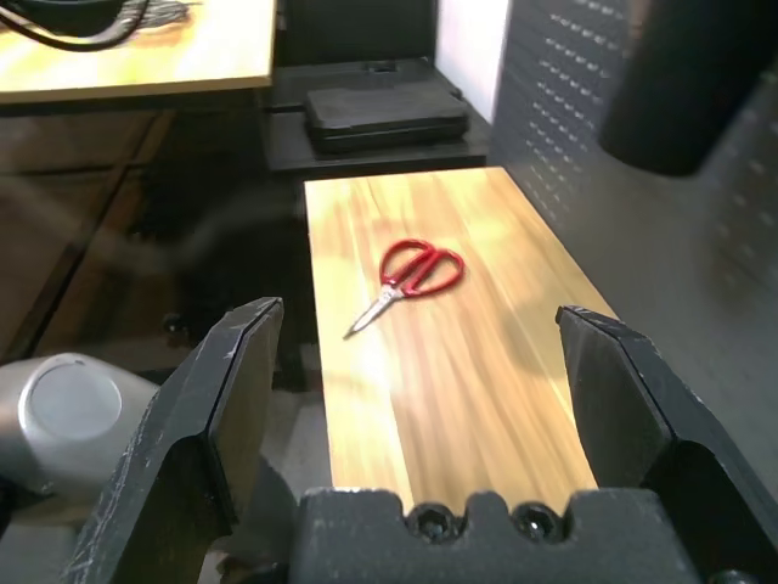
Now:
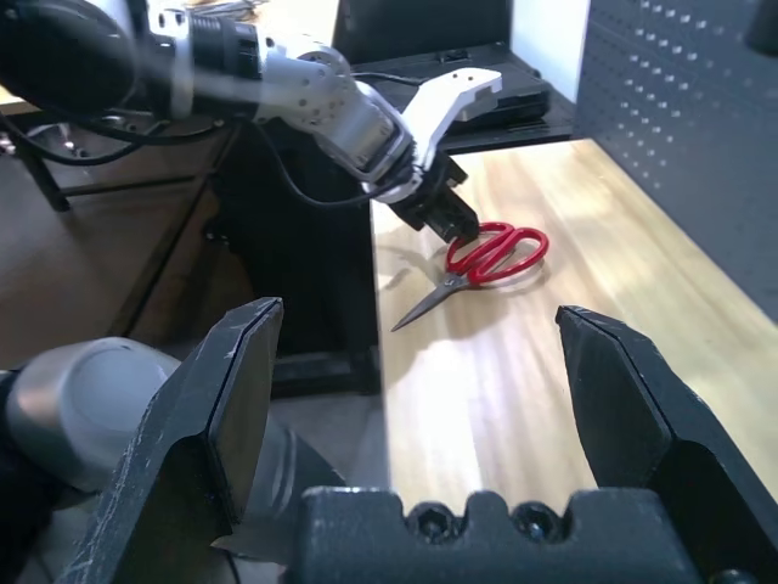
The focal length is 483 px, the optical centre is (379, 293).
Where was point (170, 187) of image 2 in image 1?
[84, 177]
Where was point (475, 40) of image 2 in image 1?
[403, 53]
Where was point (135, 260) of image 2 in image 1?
[45, 255]
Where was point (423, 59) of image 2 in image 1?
[353, 67]
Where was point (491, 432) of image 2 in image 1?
[411, 429]
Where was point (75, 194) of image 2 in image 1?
out of view
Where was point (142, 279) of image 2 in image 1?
[54, 275]
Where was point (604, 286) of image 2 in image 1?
[507, 302]
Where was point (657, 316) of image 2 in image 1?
[547, 329]
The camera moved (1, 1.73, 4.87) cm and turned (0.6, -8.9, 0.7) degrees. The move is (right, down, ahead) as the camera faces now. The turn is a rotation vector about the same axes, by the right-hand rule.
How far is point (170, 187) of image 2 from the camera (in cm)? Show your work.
In image 1: (84, 177)
Lens distortion: small
Without the rotation = (84, 177) rotated by (-0.6, 8.9, -0.7) degrees = (178, 194)
Parallax in x = 178 - 170 = 8 px, too small to triangulate
Estimated depth ~ 219.3 cm
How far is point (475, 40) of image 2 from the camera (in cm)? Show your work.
In image 1: (403, 53)
Lens distortion: small
Without the rotation = (403, 53) rotated by (-0.6, 8.9, -0.7) degrees = (476, 54)
Parallax in y = 54 - 40 = 14 px
Pixels from centre = 54 - 293 = -239 px
Depth = (focal length * move down - pixels from centre * move ahead) / parallax = (483 * 1.73 - (-239) * 4.87) / 14 = (835.59 - (-1163.93)) / 14 = 1999.52 / 14 = 142.8 cm
